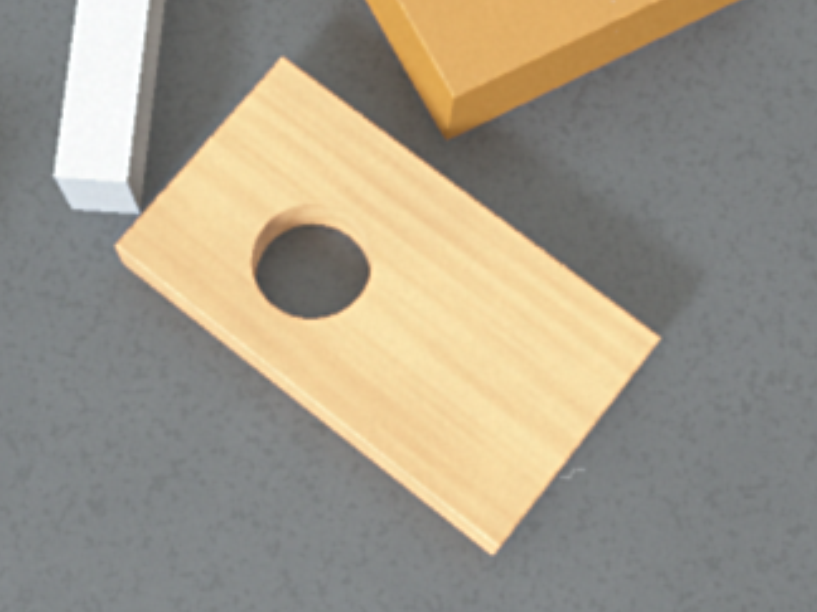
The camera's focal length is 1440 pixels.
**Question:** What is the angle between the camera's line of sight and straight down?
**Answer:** Approximately 16°.

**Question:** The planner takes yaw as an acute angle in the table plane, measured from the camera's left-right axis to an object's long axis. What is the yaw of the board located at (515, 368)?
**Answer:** Approximately 38°.

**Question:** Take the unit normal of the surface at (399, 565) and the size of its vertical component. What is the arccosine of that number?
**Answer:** Approximately 0°.

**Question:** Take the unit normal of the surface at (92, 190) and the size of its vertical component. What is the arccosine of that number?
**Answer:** Approximately 89°.

